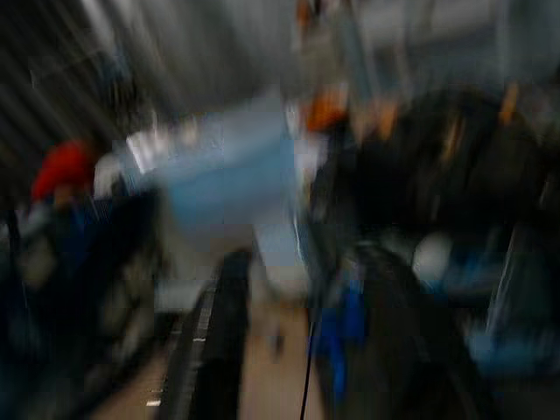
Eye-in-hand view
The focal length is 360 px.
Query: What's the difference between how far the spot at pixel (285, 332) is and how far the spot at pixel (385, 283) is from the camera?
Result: 25.5 centimetres
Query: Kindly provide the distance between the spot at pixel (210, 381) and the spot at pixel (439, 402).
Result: 4.1 centimetres
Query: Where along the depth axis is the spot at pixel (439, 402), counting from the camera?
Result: 6.3 centimetres
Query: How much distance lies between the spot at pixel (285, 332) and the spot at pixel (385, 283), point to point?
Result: 27.5 centimetres
